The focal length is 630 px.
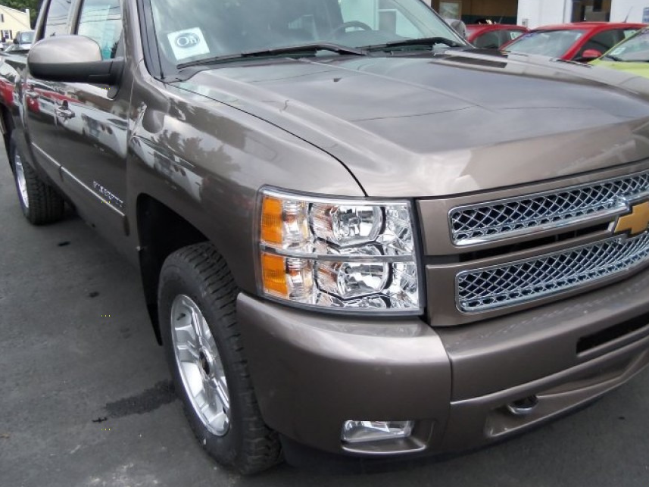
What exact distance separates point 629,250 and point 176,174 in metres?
1.53

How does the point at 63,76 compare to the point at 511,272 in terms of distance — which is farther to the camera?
the point at 63,76

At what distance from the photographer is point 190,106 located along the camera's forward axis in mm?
2237

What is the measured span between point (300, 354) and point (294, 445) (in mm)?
394

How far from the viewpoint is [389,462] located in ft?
5.99

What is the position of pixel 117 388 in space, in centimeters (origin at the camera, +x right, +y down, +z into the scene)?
(-99, 69, 302)

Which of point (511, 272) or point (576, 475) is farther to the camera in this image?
point (576, 475)

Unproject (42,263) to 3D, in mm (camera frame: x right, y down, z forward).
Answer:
(-2078, 149, 4664)

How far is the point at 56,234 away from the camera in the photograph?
5.34 metres

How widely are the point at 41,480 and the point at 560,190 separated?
6.98ft

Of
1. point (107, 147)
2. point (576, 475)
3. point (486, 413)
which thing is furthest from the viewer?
point (107, 147)

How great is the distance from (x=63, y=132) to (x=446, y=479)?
275 cm

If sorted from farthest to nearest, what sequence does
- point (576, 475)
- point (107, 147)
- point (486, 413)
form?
point (107, 147)
point (576, 475)
point (486, 413)

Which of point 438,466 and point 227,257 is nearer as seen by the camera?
point 227,257

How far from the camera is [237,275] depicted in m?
1.89

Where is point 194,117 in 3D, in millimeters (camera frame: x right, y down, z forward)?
(-455, -443, 2191)

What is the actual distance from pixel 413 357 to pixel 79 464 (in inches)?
61.9

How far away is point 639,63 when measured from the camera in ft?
24.0

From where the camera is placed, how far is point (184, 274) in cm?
224

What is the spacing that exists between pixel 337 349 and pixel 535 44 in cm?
885

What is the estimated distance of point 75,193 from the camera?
365 centimetres

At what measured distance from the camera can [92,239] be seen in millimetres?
5136

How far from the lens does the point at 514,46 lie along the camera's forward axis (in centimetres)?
961
